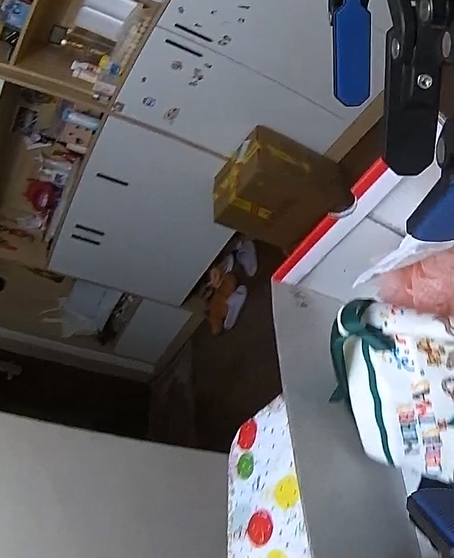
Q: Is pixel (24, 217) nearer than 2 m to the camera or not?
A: no
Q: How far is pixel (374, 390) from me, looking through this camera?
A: 0.32 m
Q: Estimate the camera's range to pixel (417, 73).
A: 0.14 m
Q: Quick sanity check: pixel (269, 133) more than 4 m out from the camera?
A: no
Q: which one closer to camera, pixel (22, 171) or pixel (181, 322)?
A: pixel (22, 171)
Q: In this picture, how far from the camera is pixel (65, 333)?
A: 2.97 m
